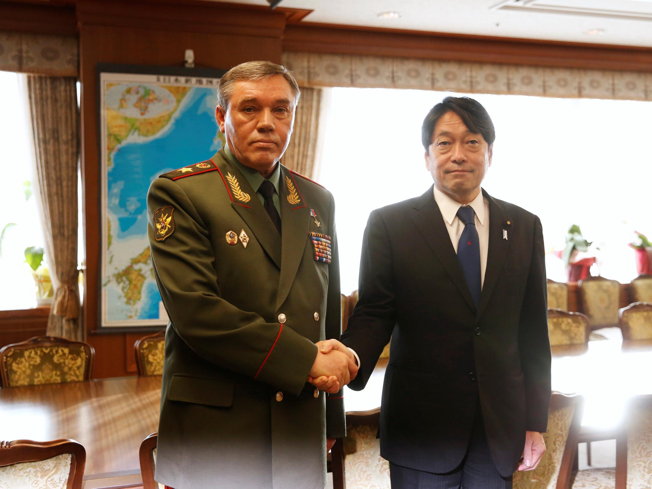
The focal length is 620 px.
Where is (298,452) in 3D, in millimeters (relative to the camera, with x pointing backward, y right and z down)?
(-1397, -61, 471)

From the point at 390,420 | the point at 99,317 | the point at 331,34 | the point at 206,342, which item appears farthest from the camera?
the point at 331,34

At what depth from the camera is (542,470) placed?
210cm

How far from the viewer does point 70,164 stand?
5.01 m

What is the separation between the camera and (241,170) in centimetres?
148

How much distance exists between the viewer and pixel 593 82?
6279 mm

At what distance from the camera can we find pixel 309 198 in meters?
1.60

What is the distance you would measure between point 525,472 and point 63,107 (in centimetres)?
440

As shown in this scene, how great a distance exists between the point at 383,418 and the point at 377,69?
4.49 m

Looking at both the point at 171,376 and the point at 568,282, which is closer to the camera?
the point at 171,376

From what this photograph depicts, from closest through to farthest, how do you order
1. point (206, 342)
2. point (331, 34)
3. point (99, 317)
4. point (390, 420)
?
point (206, 342) < point (390, 420) < point (99, 317) < point (331, 34)

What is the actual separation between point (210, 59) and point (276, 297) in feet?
12.7

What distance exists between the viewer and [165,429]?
1.37 meters

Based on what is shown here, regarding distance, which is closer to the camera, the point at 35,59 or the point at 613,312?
the point at 35,59

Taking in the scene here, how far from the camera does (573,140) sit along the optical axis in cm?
689

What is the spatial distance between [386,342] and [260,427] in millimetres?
456

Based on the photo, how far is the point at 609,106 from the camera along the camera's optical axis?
702 cm

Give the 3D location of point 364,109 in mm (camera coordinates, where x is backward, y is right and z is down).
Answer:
(-6145, 380, -1342)

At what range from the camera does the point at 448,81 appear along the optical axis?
585cm

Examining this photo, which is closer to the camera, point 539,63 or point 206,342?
point 206,342

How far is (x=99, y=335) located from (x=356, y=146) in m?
2.99

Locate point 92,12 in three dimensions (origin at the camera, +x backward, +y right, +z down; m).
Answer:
(-4.53, -1.71, -1.69)

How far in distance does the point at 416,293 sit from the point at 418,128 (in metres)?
4.79
